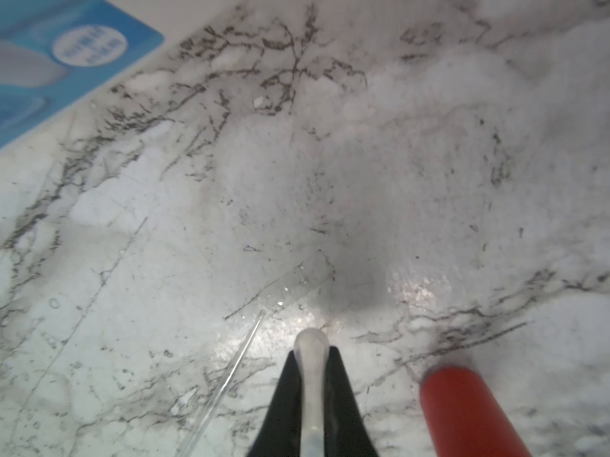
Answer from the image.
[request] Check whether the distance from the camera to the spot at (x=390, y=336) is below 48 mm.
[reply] No
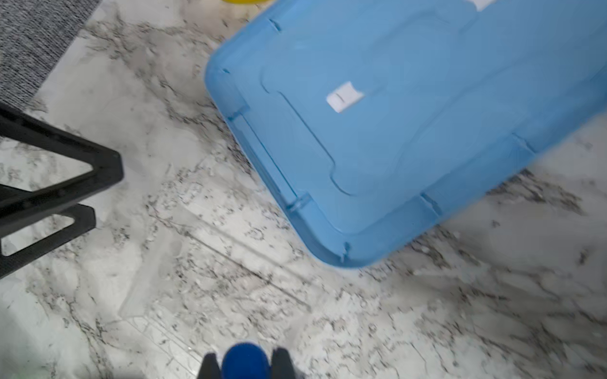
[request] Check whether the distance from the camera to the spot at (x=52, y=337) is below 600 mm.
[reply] Yes
